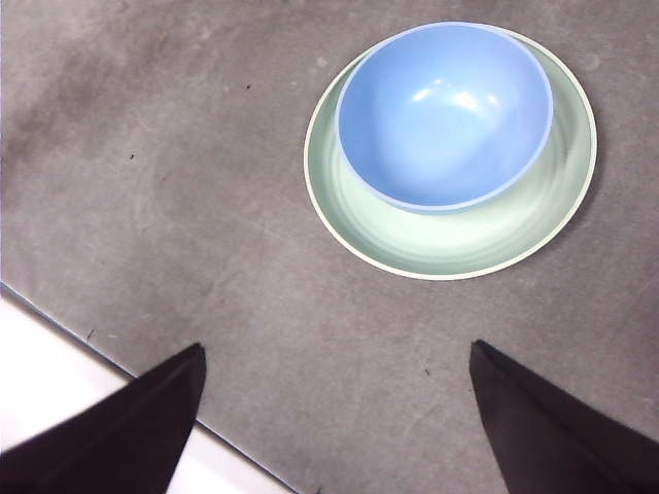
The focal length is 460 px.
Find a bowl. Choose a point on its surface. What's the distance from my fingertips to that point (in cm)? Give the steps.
Where the fingertips would meet: at (341, 356), depth ≈ 12.3 cm
Bowl: at (445, 112), depth ≈ 36.6 cm
Forward = object depth − fingertip depth = 36.6 − 12.3 = 24.3 cm
Right of the fingertips ≈ 8.4 cm
Down from the fingertips ≈ -13.4 cm
Straight-line distance = √(forward² + right² + down²) = √(24.3² + 8.4² + (-13.4)²) = 29.0 cm
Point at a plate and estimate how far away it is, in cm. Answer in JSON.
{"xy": [434, 242], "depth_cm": 33.3}
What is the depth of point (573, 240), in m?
0.315
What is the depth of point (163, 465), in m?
0.099
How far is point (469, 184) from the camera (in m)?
0.342
